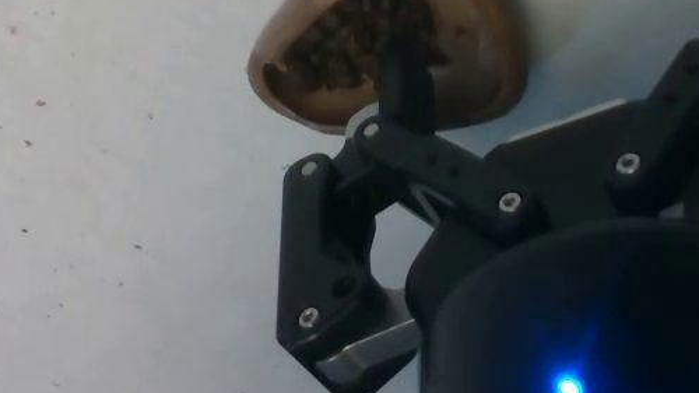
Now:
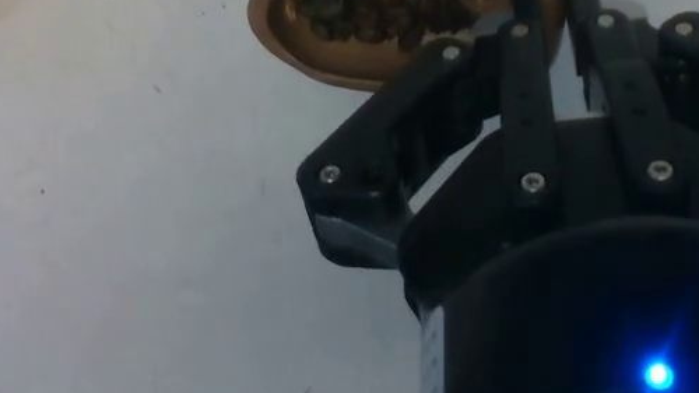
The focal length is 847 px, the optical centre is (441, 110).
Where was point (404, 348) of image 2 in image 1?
out of view
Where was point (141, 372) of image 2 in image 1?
out of view
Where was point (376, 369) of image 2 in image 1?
out of view
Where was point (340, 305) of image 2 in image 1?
out of view
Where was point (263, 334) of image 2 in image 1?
out of view
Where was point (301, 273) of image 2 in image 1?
out of view
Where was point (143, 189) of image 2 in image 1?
out of view
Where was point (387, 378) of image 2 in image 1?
out of view
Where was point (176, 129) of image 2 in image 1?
out of view
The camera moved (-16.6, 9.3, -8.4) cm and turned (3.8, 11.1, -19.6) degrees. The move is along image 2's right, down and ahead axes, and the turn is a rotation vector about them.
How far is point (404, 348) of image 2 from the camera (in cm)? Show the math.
Match in image 1: out of view, so can't triangulate
Depth by eye ≈ 56.1 cm
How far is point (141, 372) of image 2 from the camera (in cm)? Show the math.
Match in image 1: out of view, so can't triangulate
Depth by eye ≈ 60.0 cm
